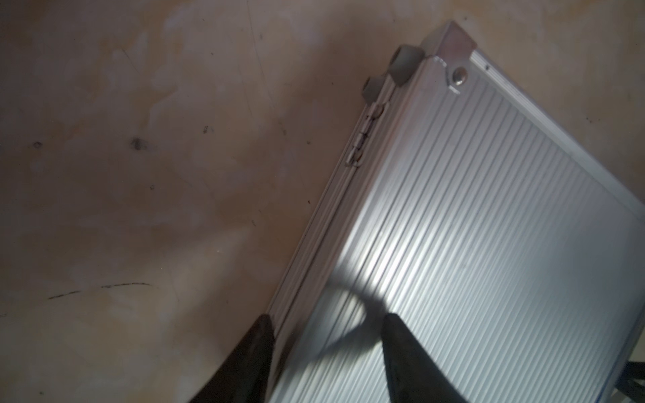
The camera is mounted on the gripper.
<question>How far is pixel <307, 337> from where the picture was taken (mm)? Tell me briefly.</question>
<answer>Roughly 88 millimetres.</answer>
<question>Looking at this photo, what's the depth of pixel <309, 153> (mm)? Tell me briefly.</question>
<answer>I'd say 143 millimetres.</answer>
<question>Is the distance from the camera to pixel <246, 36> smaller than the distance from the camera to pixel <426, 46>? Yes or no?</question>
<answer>No</answer>
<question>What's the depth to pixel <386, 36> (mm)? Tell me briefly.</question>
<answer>About 145 millimetres from the camera.</answer>
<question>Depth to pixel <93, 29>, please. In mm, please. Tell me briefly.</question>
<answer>Somewhere near 112 millimetres.</answer>
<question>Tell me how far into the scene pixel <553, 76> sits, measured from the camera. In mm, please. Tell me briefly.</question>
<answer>Estimated at 177 millimetres.</answer>
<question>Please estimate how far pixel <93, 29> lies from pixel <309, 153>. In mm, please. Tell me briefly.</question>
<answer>Best guess: 122 millimetres.</answer>
